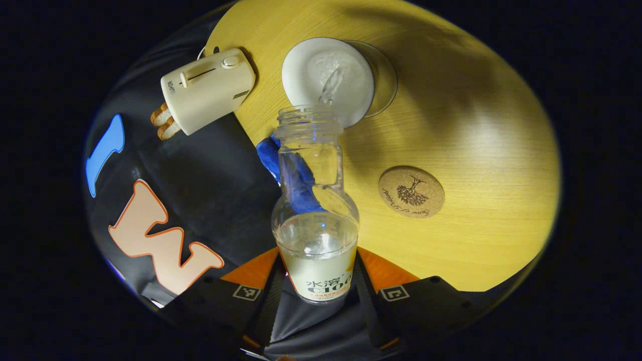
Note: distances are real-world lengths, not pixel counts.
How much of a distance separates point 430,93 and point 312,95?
0.339 feet

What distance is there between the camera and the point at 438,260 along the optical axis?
22.0cm

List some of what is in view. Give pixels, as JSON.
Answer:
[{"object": "table", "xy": [476, 150]}]

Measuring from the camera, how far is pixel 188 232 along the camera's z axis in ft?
0.997

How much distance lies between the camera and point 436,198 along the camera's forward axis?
0.502ft

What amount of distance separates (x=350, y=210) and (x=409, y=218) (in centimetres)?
17.2

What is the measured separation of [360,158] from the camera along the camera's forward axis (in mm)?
203

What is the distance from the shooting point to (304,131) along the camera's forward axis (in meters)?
0.079

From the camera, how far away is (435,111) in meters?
0.095

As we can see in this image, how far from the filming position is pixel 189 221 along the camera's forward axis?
0.312 meters

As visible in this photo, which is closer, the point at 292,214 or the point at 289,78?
the point at 292,214

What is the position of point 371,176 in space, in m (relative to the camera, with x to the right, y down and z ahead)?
(0.070, -0.010, 0.213)

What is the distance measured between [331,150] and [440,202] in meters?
0.160

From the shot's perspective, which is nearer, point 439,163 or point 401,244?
point 439,163

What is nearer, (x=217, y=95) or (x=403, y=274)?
(x=403, y=274)

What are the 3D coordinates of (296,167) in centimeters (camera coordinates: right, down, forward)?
(-1.3, -0.9, 8.5)

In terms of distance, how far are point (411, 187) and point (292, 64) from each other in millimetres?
194

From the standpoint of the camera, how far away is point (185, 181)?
1.034 ft
